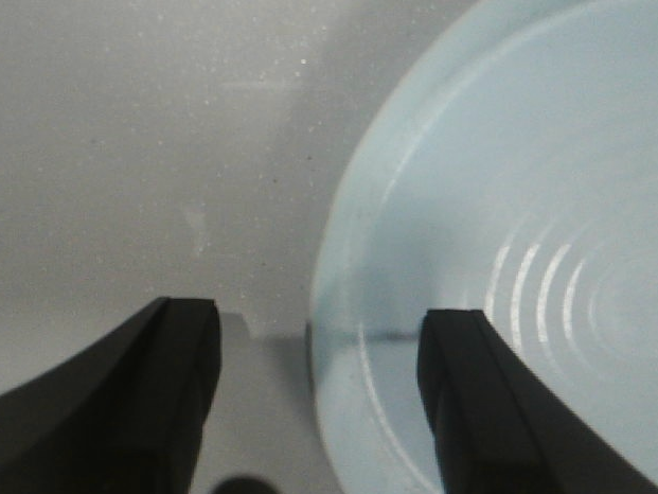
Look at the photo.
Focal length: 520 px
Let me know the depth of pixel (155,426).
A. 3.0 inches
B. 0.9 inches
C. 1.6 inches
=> A
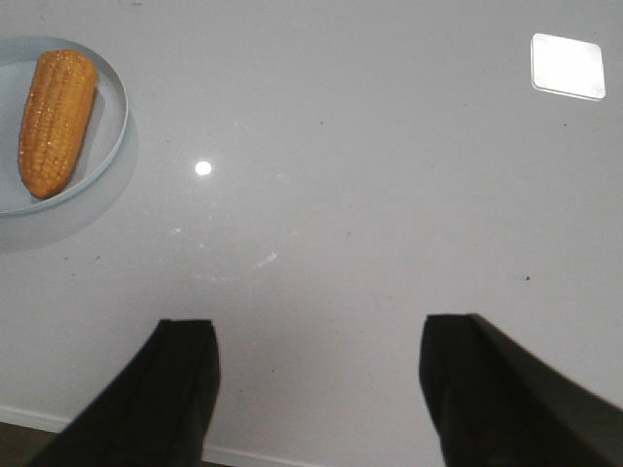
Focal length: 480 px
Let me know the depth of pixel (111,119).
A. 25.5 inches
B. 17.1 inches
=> B
